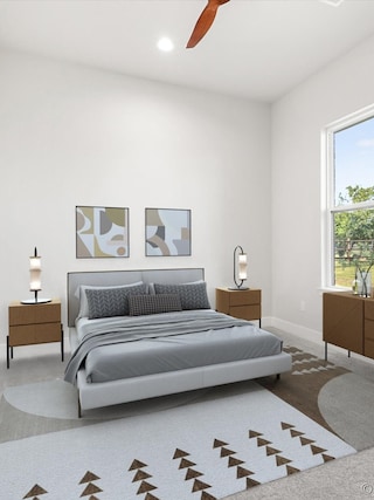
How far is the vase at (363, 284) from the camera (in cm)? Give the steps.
Edges: (363, 271), (363, 296)
Actual size ≈ 25.4 cm
Size in the image = 296 − 271 = 25 px
Focal length ≈ 360 px
Depth = focal length × actual size / size in the image = 360 × 25.4 / 25 = 365.8 cm
